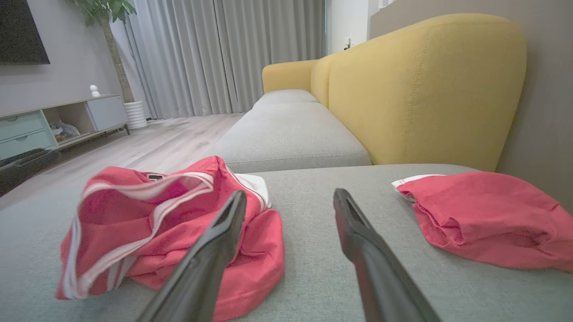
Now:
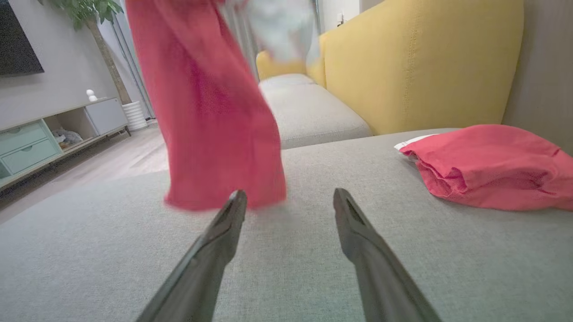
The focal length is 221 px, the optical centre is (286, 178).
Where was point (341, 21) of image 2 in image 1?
[348, 45]
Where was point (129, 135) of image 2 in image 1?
[127, 133]
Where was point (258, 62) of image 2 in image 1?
[263, 75]
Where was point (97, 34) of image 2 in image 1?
[108, 31]
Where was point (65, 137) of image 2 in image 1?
[62, 129]
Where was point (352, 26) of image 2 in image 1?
[358, 51]
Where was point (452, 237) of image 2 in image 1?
[446, 293]
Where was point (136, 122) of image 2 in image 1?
[136, 121]
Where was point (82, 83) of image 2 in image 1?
[86, 78]
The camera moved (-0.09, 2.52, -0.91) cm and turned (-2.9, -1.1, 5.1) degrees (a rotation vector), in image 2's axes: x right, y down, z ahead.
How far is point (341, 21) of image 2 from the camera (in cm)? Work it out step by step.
Same point in image 1: (348, 45)
Lens distortion: small
With the camera's turn undone = (348, 45) rotated by (2.9, 1.1, -5.1) degrees = (342, 23)
Disparity in y = 23 - 21 = 2 px, too small to triangulate
Depth ≈ 200.3 cm
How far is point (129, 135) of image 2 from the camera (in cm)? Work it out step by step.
Same point in image 1: (127, 133)
Lens distortion: small
With the camera's turn undone = (127, 133) rotated by (2.9, 1.1, -5.1) degrees = (128, 136)
Disparity in x = 128 - 129 = -1 px, too small to triangulate
Depth ≈ 280.1 cm
